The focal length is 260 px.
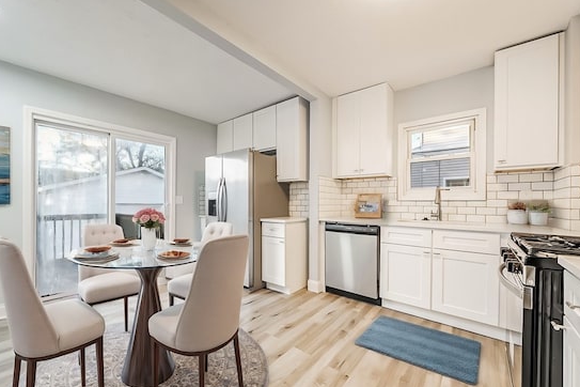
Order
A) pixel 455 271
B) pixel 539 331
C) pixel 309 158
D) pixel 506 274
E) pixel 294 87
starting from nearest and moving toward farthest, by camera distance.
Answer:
pixel 539 331
pixel 506 274
pixel 455 271
pixel 294 87
pixel 309 158

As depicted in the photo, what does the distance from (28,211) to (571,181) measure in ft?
16.1

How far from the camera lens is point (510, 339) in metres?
1.59

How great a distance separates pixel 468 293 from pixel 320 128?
228 centimetres

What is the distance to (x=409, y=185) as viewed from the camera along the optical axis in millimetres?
3211

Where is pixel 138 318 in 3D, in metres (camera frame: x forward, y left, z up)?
(1.59, 0.99, -0.81)

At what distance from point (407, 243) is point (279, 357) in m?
1.62

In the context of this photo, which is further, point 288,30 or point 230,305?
point 288,30

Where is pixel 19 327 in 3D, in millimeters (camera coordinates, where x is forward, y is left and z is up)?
(1133, 1289, -640)

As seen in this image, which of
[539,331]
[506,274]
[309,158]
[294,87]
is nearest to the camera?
[539,331]

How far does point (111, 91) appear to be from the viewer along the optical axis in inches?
125

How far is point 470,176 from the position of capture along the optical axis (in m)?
2.84

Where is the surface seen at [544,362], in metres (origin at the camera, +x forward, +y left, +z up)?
(1.14, -1.09, -0.73)

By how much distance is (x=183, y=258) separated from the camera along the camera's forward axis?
1.55 metres

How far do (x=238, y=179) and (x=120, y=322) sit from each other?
2008mm

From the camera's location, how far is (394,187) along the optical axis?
10.8 ft

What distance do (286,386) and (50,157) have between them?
3434mm

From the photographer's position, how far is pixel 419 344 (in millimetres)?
2056

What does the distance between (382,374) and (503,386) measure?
70 centimetres

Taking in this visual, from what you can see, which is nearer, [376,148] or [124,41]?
[124,41]

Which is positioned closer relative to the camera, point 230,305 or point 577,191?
point 230,305

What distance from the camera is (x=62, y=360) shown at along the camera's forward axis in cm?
171

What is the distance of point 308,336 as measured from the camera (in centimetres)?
216
